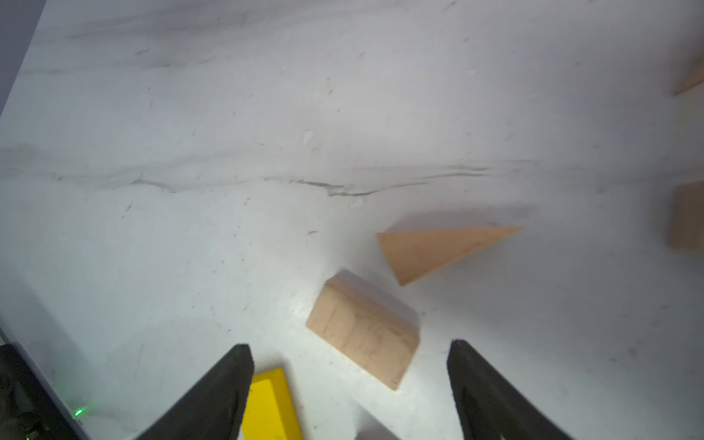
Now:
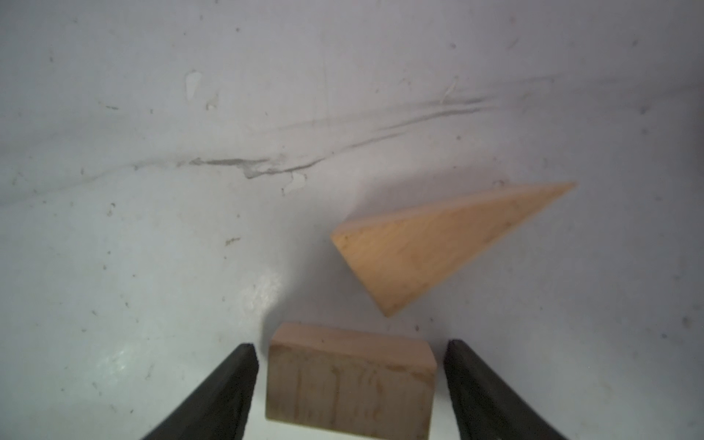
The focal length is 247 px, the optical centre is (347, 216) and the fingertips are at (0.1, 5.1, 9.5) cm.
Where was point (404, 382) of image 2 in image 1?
[396, 342]
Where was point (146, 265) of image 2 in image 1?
[259, 238]
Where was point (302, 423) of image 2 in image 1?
[325, 338]
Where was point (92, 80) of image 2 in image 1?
[252, 127]
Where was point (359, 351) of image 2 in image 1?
[375, 312]
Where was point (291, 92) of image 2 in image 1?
[363, 149]
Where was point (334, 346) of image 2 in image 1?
[361, 302]
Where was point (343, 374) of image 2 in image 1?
[361, 320]
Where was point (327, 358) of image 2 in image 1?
[355, 306]
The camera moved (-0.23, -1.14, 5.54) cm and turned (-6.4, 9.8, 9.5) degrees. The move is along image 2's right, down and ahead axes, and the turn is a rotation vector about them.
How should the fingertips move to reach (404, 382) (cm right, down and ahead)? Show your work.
Same point in image 1: (396, 342)
Lens distortion: small
With the camera's turn undone = (396, 342) rotated by (6.4, -9.8, -9.5) degrees = (368, 301)
Disparity in y = 301 − 382 = -81 px
Pixels from centre = 301 − 216 = 85 px
Depth = (focal length × move down − pixels from centre × move ahead) ÷ disparity = (247 × (-1.14) − 85 × 5.54) ÷ (-81) = (-281.58 − 470.9) ÷ (-81) = -752.48 ÷ (-81) = 9.3 cm
Right of the camera ≈ 2.1 cm
Down from the camera ≈ 5.9 cm
Offset = (right, down, depth) − fingertips = (2.1, 5.9, 9.3) − (0.1, 5.1, 9.5) = (2.0, 0.8, -0.2) cm
Between the fingers? maybe
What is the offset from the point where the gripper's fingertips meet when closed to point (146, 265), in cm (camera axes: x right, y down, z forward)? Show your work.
Same point in image 1: (259, 238)
Lens distortion: small
With the camera's turn undone = (259, 238) rotated by (6.4, -9.8, -9.5) degrees = (212, 230)
Disparity in x = 212 − 146 = 66 px
Pixels from centre = 212 − 347 = -135 px
Depth = (focal length × move right − pixels from centre × move ahead) ÷ disparity = (247 × (-0.23) − (-135) × 5.54) ÷ 66 = (-56.81 − (-747.9)) ÷ 66 = 691.09 ÷ 66 = 10.5 cm
Right of the camera = (x − centre x) × depth ÷ focal length = (146 − 347) × 10.5 ÷ 247 = -8.5 cm
Down from the camera = (y − centre y) × depth ÷ focal length = (265 − 216) × 10.5 ÷ 247 = 2.1 cm
Offset = (right, down, depth) − fingertips = (-8.5, 2.1, 10.5) − (0.1, 5.1, 9.5) = (-8.6, -3.0, 1.0) cm
Between the fingers? no
